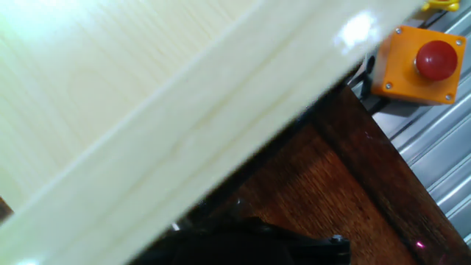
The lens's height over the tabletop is 41.0 cm.
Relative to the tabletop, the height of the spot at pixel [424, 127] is 0.0 cm.
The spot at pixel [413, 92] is 6.1 cm above the tabletop.
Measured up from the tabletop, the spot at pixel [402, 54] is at 6.1 cm.
